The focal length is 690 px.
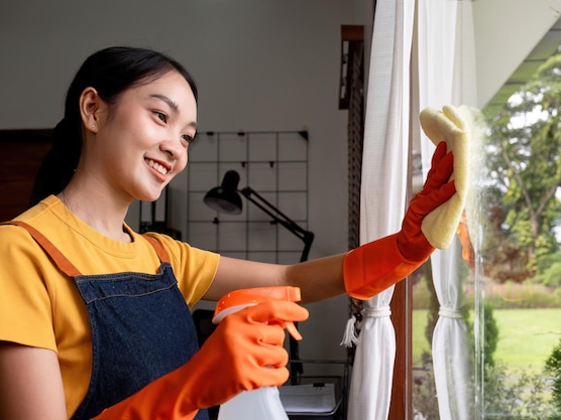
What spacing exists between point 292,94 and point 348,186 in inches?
31.9

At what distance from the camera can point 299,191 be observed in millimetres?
4036

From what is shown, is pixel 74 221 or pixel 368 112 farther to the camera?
pixel 368 112

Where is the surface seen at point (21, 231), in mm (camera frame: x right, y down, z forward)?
(-352, 29, 936)

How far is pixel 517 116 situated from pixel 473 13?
0.60 m

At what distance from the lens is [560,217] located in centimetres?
208

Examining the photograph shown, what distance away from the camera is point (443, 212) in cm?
104

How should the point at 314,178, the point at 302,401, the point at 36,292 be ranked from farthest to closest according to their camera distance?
the point at 314,178 > the point at 302,401 > the point at 36,292

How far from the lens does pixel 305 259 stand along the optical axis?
353 cm

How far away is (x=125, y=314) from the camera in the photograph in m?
1.00

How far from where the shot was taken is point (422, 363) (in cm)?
165

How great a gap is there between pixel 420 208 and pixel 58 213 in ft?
1.82

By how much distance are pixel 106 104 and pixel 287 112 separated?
3050 mm

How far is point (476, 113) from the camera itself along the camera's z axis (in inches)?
59.2

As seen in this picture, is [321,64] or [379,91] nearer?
[379,91]

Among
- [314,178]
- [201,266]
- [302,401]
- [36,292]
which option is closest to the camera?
[36,292]

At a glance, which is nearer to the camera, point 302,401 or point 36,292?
point 36,292

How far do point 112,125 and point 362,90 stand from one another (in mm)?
1373

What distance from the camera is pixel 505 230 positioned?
8.09 feet

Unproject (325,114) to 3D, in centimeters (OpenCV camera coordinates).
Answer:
(26, -56, 403)

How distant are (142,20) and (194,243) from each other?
1.39m

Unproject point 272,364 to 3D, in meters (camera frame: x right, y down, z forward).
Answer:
(-0.01, 0.17, 0.76)

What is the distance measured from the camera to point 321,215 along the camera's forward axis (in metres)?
4.00
